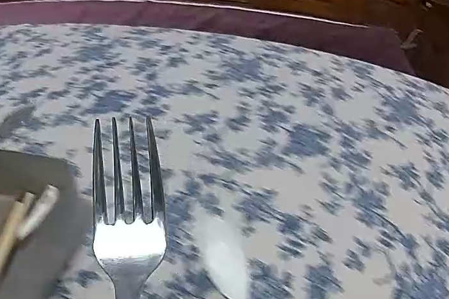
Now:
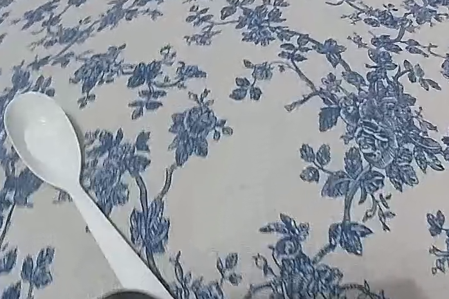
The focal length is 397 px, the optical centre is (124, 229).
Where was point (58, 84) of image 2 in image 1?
[225, 206]
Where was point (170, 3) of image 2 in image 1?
[309, 163]
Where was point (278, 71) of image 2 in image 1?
[375, 252]
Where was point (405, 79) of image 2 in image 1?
[448, 277]
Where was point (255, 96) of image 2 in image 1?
[359, 268]
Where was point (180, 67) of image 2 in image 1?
[315, 228]
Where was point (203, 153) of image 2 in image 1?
out of view
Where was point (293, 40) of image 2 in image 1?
[387, 229]
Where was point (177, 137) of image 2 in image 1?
[309, 284]
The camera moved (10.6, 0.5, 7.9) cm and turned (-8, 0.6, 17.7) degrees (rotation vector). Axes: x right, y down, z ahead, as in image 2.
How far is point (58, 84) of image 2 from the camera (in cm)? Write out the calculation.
Same point in image 1: (225, 206)
Lens distortion: too large to triangulate
Depth by eye ≈ 23.7 cm
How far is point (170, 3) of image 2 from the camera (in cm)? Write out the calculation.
Same point in image 1: (309, 163)
Lens distortion: too large to triangulate
Depth by eye ≈ 25.8 cm
